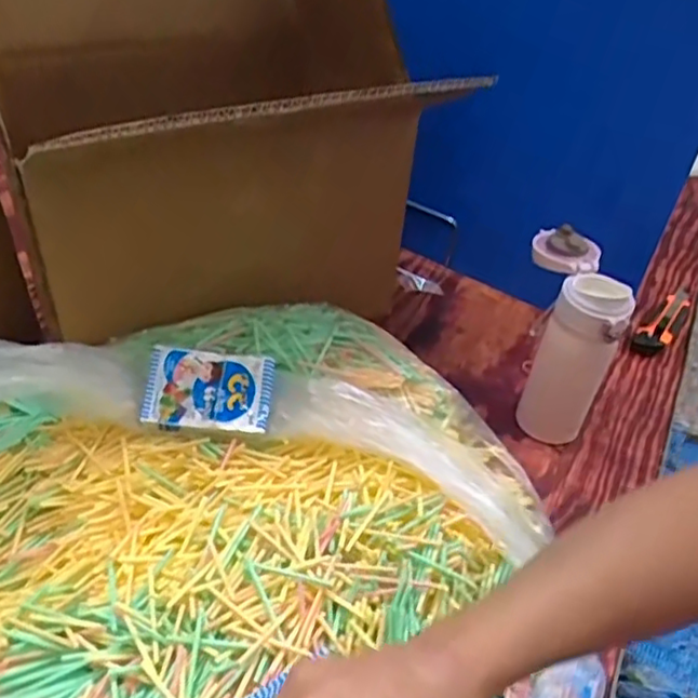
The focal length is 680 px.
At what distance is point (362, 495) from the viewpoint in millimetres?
549

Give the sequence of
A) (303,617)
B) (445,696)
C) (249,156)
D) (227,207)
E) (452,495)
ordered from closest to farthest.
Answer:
(445,696) < (303,617) < (452,495) < (249,156) < (227,207)

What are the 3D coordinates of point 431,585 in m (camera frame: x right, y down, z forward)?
(0.059, 0.170, 0.492)

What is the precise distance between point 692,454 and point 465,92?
618 mm

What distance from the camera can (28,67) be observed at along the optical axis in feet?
2.298

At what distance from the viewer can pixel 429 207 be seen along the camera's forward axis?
3.056 ft

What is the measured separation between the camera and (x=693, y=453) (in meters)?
0.926

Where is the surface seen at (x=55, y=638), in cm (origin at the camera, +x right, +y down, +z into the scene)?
(-20.4, 20.1, 47.7)

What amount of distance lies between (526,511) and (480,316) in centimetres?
37.9

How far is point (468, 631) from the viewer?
331 millimetres

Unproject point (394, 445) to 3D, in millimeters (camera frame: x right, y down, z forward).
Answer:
(37, 78, 554)

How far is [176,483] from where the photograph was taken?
1.849ft

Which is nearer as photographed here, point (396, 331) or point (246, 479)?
point (246, 479)

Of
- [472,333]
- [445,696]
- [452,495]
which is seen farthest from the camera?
[472,333]

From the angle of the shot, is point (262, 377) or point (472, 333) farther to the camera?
point (472, 333)

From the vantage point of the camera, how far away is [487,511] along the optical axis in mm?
529

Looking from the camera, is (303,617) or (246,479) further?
(246,479)

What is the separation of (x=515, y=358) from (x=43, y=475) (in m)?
0.535

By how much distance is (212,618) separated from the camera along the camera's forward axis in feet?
1.521

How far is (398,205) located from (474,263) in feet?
0.900

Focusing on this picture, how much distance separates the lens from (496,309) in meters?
0.908

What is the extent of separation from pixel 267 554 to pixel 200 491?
0.300ft

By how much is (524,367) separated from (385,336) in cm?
23.0
